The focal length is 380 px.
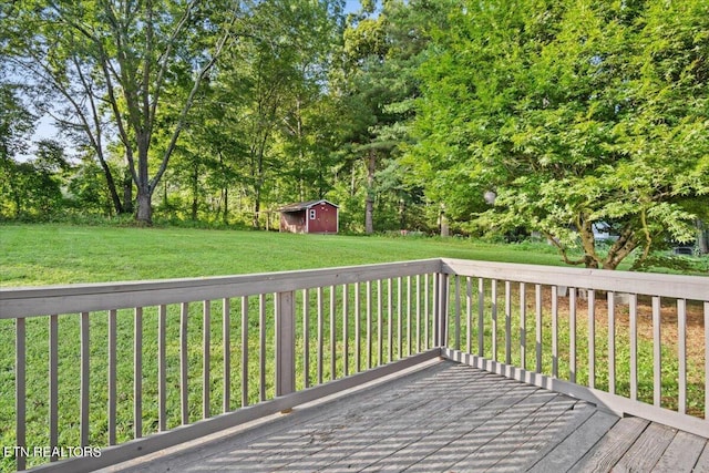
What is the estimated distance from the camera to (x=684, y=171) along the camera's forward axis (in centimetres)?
368

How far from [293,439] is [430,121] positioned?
4273 mm

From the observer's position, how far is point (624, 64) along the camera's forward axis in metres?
4.13

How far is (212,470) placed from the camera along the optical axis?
1758 mm

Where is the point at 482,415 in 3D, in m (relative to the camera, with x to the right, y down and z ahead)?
(0.77, 1.08, 2.28)

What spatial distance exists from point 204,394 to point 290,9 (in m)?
17.5

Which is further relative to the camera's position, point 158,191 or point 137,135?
point 158,191

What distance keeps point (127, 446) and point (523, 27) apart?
19.4 feet

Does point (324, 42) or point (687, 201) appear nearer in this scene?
point (687, 201)

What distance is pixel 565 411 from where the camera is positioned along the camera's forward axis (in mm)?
2320

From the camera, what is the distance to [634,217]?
4.81 metres

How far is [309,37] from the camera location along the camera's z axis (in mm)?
17094

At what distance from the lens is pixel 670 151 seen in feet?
11.9

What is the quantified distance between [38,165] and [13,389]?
774 inches

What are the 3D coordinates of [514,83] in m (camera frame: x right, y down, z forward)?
(1.91, -1.83, 4.50)

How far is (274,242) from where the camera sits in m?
12.0

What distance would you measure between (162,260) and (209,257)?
2.95 ft

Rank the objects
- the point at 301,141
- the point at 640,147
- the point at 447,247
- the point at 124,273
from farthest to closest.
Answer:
1. the point at 301,141
2. the point at 447,247
3. the point at 124,273
4. the point at 640,147

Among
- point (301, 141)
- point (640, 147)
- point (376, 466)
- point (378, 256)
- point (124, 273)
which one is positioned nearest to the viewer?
point (376, 466)

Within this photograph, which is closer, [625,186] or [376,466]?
[376,466]

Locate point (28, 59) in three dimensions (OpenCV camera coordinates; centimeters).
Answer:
(-1324, -719, 1530)

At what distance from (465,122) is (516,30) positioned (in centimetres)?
135

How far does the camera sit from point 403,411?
234 cm
